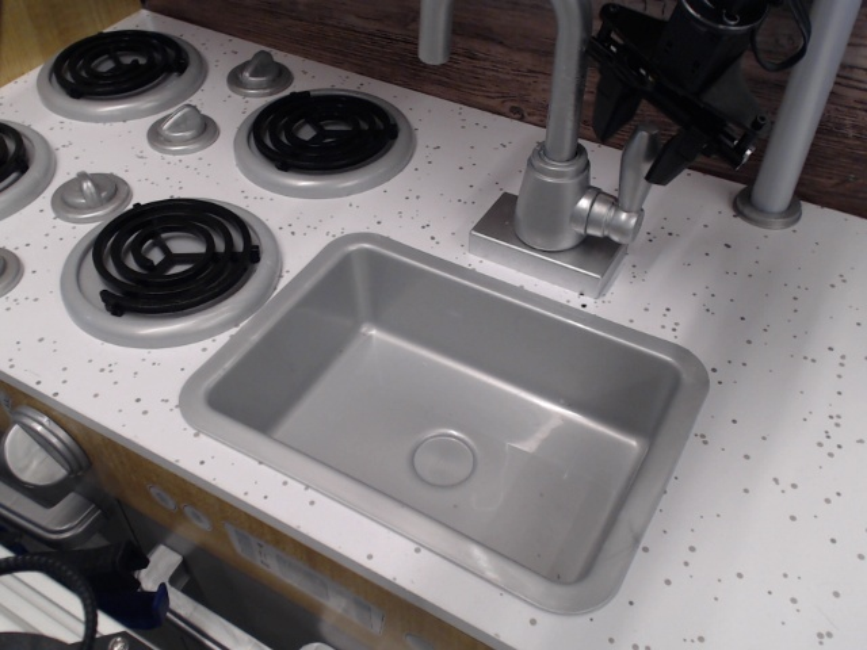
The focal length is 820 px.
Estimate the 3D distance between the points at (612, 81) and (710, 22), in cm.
7.5
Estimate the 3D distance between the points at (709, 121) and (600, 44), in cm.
7.1
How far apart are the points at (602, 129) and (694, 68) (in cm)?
7.6
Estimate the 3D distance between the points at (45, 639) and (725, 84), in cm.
37.1
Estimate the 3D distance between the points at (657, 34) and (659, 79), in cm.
2.7
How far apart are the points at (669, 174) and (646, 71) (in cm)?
5.5
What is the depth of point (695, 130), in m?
0.41
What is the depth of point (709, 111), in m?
0.41
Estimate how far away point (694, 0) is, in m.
0.36
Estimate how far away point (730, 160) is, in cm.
41.5
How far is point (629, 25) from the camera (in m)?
0.41
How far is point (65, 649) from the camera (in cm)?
25.1
